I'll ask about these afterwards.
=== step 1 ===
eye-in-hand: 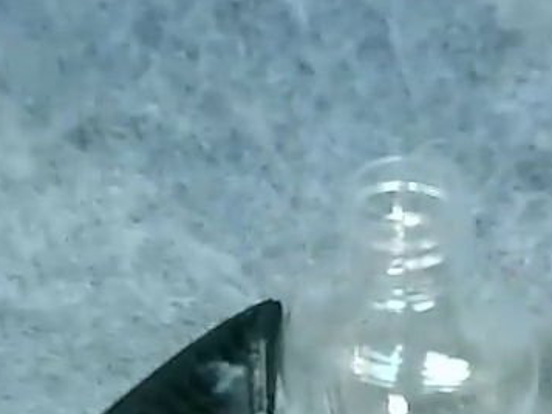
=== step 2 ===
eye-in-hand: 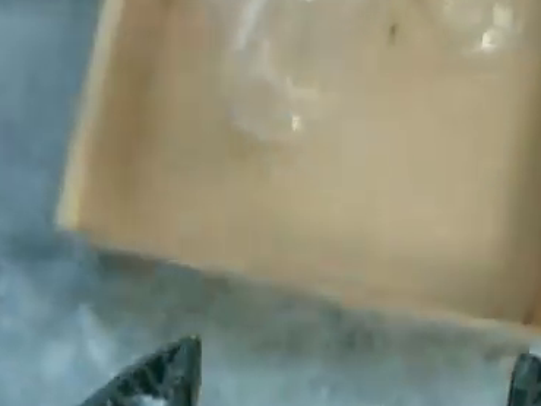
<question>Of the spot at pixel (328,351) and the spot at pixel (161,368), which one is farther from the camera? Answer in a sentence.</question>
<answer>Of the spot at pixel (161,368) and the spot at pixel (328,351), the one with the larger depth is the spot at pixel (328,351).</answer>
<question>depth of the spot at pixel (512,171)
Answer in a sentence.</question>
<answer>The spot at pixel (512,171) lies at roughly 8.5 in from the camera.</answer>
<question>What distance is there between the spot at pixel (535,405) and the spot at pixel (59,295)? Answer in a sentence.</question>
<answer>The distance from the spot at pixel (535,405) to the spot at pixel (59,295) is 6.0 in.</answer>
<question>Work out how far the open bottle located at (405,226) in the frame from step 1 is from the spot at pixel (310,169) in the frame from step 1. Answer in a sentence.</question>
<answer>The open bottle located at (405,226) in the frame from step 1 and the spot at pixel (310,169) in the frame from step 1 are 0.8 in apart.</answer>
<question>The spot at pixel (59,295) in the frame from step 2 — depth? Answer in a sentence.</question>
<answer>The distance between the lens and the spot at pixel (59,295) in the frame from step 2 is 8.3 in.</answer>
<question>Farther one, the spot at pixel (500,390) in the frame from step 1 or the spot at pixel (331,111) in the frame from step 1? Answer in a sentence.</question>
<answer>Out of the spot at pixel (500,390) in the frame from step 1 and the spot at pixel (331,111) in the frame from step 1, the one further from the camera is the spot at pixel (500,390) in the frame from step 1.</answer>
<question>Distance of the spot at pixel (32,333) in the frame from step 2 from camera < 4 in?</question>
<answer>no</answer>
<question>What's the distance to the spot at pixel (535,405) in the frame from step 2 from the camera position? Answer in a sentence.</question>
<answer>The spot at pixel (535,405) in the frame from step 2 lies at roughly 4.1 in from the camera.</answer>
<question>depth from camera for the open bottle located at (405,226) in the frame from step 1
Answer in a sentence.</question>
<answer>The depth of the open bottle located at (405,226) in the frame from step 1 is 4.8 in.</answer>
